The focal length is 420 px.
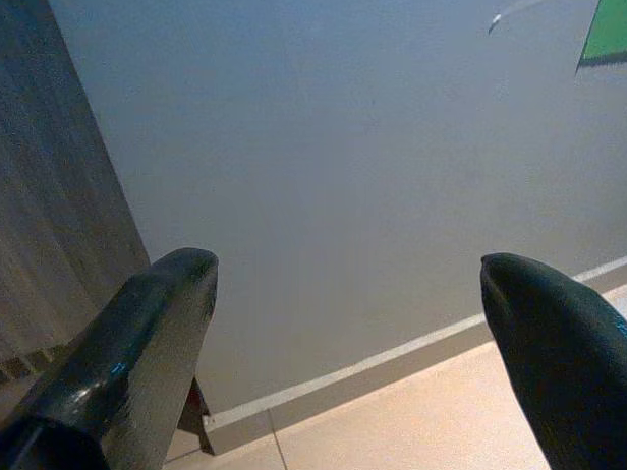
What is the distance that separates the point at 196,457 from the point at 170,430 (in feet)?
2.801

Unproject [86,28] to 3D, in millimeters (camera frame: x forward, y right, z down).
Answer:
(375, -207, -187)

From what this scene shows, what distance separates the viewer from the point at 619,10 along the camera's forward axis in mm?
573

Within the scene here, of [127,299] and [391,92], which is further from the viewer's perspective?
[391,92]

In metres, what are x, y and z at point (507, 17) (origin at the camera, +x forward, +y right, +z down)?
(0.520, 0.247, -0.277)

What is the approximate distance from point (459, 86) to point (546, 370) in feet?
1.825

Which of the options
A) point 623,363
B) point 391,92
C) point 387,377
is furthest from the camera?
point 387,377

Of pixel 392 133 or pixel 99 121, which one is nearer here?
pixel 99 121

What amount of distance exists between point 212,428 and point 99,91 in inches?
24.92

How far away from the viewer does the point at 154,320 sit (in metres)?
0.068

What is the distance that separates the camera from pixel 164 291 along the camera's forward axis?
0.074m

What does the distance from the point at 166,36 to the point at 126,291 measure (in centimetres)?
40.0

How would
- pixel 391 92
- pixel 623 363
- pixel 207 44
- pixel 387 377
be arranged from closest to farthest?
pixel 623 363 < pixel 207 44 < pixel 391 92 < pixel 387 377

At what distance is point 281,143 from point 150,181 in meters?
0.162

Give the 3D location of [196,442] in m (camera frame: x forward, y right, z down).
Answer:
(0.830, -0.234, 0.419)

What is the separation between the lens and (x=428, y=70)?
52.6cm

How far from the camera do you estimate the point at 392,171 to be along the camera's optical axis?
0.604 metres

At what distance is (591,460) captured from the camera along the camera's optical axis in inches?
2.48

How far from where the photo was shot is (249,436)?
82.6 cm

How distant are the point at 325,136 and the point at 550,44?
345mm

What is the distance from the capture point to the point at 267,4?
1.368 ft

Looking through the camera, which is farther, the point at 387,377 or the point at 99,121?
the point at 387,377

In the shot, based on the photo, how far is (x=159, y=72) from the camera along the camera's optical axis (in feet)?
1.372
